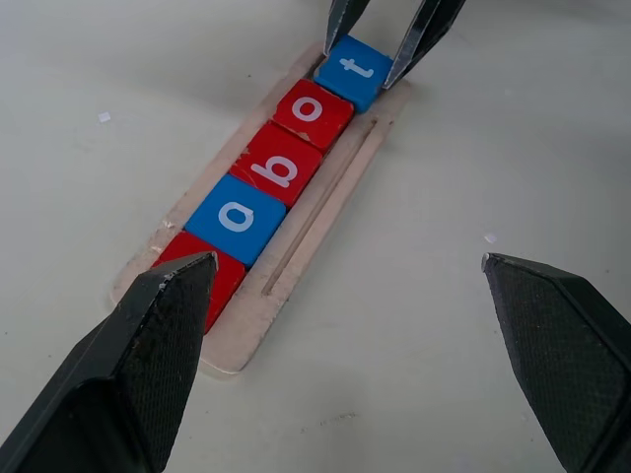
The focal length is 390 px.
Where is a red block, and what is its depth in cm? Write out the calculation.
Pixel: (314, 113)
Edges: (286, 95), (342, 130)
Size in the image = sqrt((342 - 286)**2 + (130 - 95)**2) = 66 px
Physical size ~ 3.1 cm
Depth = focal length * physical size / size in the image = 390 * 3.1 / 66 = 18.3 cm
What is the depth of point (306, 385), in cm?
13.8
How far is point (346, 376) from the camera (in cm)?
14.1
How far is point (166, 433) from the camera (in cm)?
7.0
